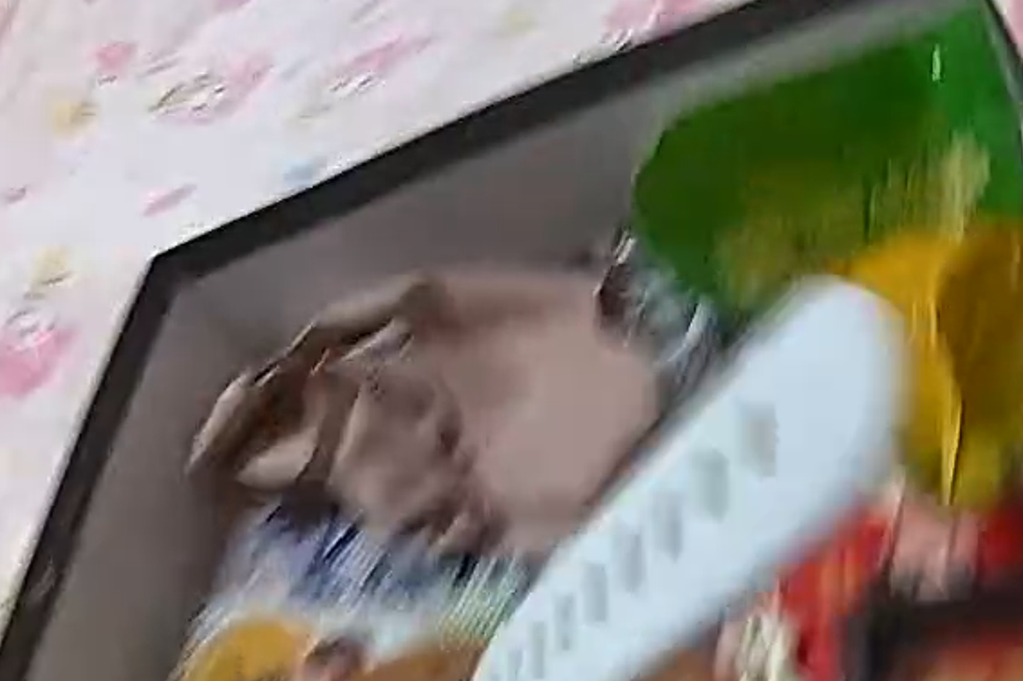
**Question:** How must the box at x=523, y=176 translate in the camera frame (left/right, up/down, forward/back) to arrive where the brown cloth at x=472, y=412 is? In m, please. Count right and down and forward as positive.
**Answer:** -0.02, 0.07, -0.03

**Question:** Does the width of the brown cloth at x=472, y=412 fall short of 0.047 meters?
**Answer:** No.

